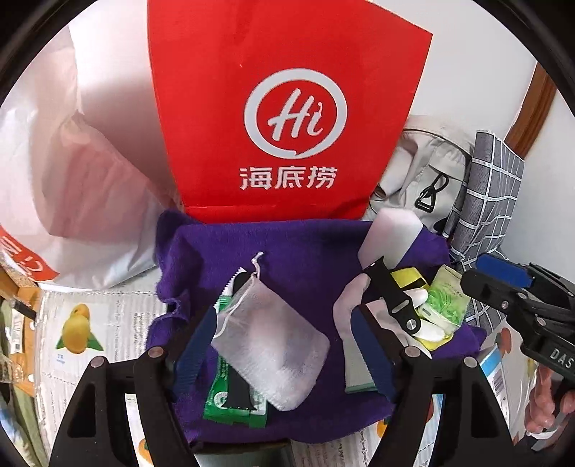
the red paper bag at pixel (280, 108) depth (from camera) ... 5.8 inches
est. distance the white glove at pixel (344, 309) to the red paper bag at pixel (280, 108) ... 7.7 inches
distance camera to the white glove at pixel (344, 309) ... 8.5 inches
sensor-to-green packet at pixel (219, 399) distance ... 6.0 inches
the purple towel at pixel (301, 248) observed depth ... 10.1 inches
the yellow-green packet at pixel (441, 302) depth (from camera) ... 7.3 inches
